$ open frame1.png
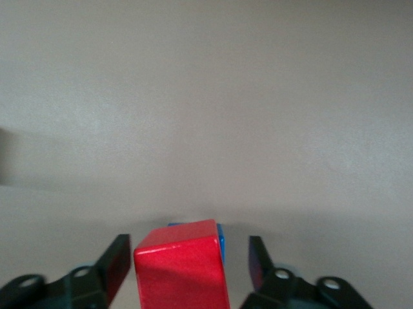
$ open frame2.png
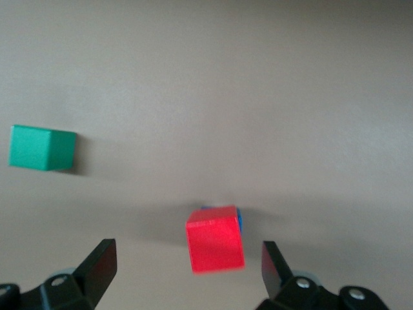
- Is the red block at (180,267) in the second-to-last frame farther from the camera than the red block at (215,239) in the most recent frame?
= nope
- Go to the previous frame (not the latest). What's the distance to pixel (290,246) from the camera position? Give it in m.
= 0.236
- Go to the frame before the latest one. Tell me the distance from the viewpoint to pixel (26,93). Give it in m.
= 0.240
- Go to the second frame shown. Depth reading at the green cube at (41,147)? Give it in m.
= 0.288
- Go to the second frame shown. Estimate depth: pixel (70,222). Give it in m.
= 0.340
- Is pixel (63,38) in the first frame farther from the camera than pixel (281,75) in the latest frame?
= nope
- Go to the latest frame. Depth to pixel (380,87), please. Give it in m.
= 0.308
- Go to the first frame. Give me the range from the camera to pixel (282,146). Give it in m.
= 0.241
